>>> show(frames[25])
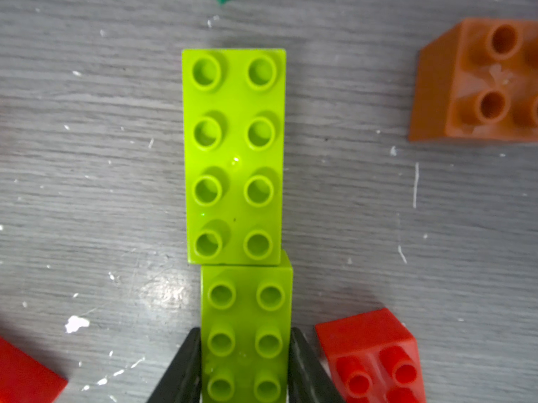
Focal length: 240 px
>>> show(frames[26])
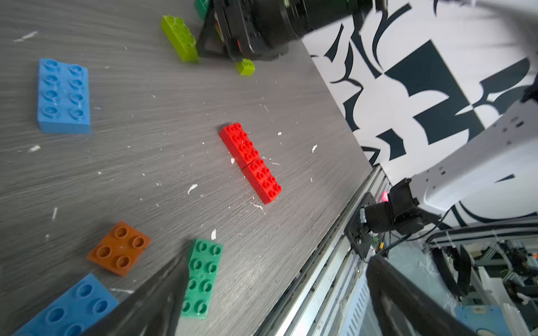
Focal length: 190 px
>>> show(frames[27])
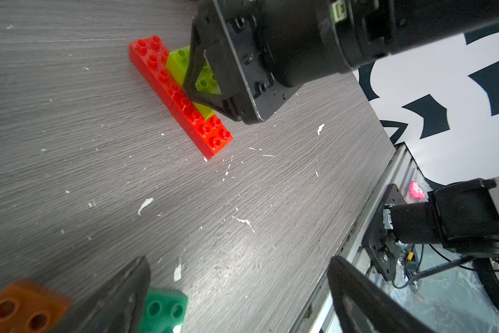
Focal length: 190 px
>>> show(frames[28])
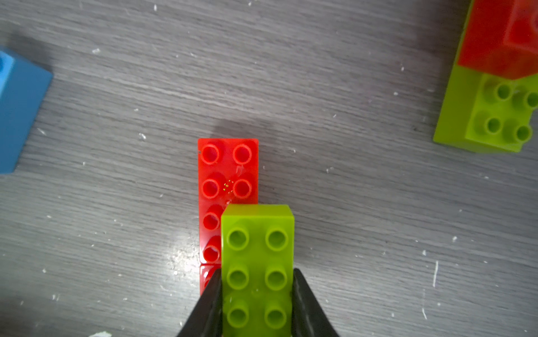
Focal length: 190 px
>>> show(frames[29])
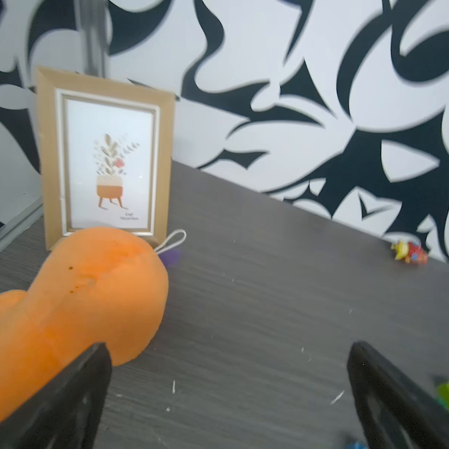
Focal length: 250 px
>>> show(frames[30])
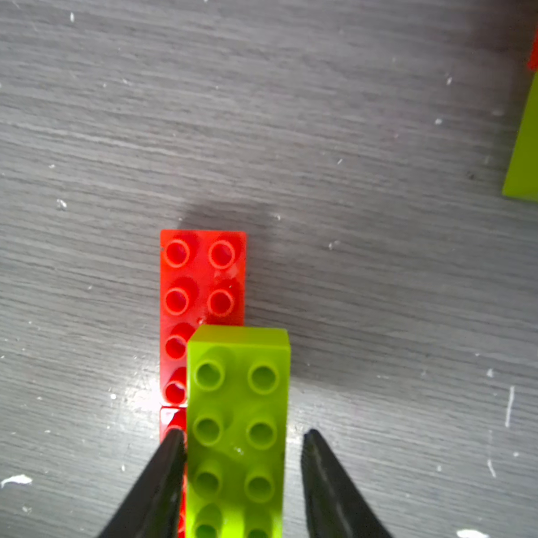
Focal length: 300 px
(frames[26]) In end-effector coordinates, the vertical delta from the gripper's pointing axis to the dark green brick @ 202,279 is 9.7 cm down.
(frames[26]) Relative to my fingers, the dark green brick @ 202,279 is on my left.
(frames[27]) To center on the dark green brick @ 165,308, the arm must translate left.
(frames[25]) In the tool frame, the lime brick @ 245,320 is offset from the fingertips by 0.2 cm to the left, 2.0 cm up and 0.8 cm back.
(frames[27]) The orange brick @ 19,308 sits 11.4 cm from the gripper's fingertips.
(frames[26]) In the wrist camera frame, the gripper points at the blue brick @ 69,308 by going down.
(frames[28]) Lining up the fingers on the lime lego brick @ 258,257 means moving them 0.1 cm to the left and 2.3 cm up.
